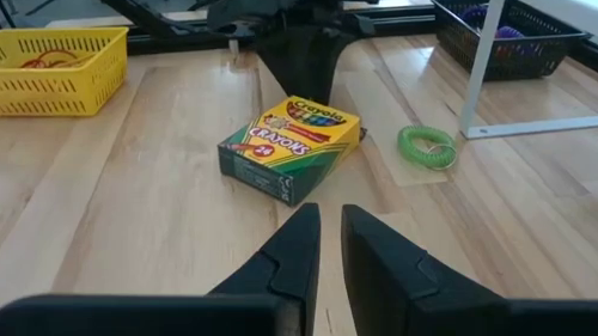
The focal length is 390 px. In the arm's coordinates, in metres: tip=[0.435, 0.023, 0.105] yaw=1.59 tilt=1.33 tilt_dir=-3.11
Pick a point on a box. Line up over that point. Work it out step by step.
Box: at (292, 147)
Spot straight below the gripper: below the picture
Offset right in the picture ≈ -0.019 m
Offset up in the picture ≈ 0.161 m
Picture right, in the arm's axes = (cos(yaw), sin(yaw)) = (cos(1.59), sin(1.59)) = (-0.019, 1.000)
Picture up, in the arm's axes = (-sin(yaw), cos(yaw)) = (-1.000, -0.019)
Move = offset right × picture right + offset up × picture up = -0.019 × (-0.019, 1.000) + 0.161 × (-1.000, -0.019) = (-0.161, -0.022) m
Target = tip + move = (0.435, 0.023) + (-0.161, -0.022) = (0.274, 0.001) m
Length of the move = √((-0.161)² + (-0.022)²) = 0.162 m
Lined up already (within 0.02 m)? 0.162 ≥ 0.02, so no
